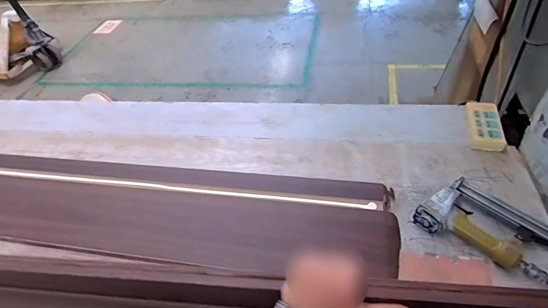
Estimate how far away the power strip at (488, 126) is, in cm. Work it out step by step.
Opposite edges: (485, 102), (485, 150)
Physical span: about 13.1 cm
Apparent span = 150 - 102 = 48 px
Focal length: about 340 px
Depth = focal length * physical span / apparent span = 340 * 13.1 / 48 = 92.8 cm
